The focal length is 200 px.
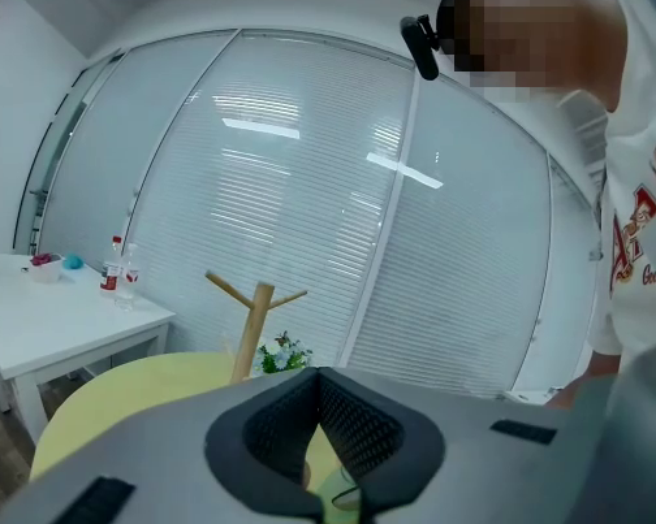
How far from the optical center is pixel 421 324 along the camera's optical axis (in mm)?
769

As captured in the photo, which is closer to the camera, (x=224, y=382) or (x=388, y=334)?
(x=224, y=382)

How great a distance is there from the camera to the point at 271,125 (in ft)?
2.420

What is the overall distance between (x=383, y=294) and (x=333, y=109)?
32.84 inches

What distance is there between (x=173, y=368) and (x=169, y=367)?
0.012 metres

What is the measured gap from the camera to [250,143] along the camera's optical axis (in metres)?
0.727

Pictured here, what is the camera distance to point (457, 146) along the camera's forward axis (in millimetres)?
816

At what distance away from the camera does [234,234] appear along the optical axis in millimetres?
713

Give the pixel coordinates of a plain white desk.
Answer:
[55, 320]

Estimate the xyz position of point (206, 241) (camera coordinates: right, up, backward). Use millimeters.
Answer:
(-483, 88, -701)

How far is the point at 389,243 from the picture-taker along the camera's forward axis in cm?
77.0

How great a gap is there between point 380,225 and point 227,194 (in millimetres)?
627

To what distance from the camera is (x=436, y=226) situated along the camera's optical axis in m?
0.788

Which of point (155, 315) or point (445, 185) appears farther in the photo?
point (445, 185)

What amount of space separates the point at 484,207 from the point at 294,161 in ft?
2.979

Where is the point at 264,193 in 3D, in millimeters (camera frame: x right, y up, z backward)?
(-245, 274, -728)

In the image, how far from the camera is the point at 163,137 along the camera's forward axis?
67.2 cm

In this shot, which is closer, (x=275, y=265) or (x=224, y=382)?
(x=224, y=382)
